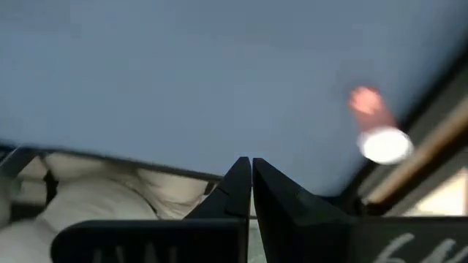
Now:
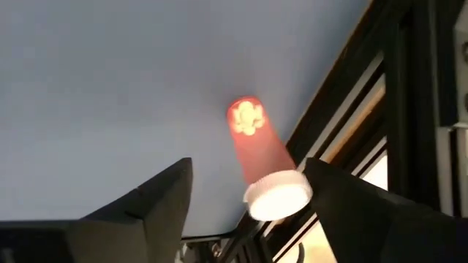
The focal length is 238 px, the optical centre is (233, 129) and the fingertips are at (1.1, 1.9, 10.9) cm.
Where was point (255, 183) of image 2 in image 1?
[367, 131]
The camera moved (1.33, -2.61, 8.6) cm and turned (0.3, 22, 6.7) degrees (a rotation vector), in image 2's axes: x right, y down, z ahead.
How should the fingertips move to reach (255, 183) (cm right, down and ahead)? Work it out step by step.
Same point in image 1: (367, 131)
Lens distortion: small
Without the rotation = (367, 131) rotated by (-0.3, -22, -6.7) degrees = (263, 123)
Disparity in y = 123 − 183 = -60 px
Pixels from centre = 123 − 129 = -6 px
Depth = (focal length × move down − pixels from centre × move ahead) / disparity = (238 × (-2.61) − (-6) × 8.6) / (-60) = (-621.18 − (-51.6)) / (-60) = -569.58 / (-60) = 9.5 cm
Right of the camera = (x − centre x) × depth / focal length = (255 − 233) × 9.5 / 238 = 0.9 cm
Down from the camera = (y − centre y) × depth / focal length = (183 − 129) × 9.5 / 238 = 2.2 cm
From the fingertips = (right, down, depth) − fingertips = (0.9, 2.2, 9.5) − (1.1, 1.9, 10.9) = (-0.2, 0.3, -1.4) cm
If I closed now, would that point be between the fingertips? yes
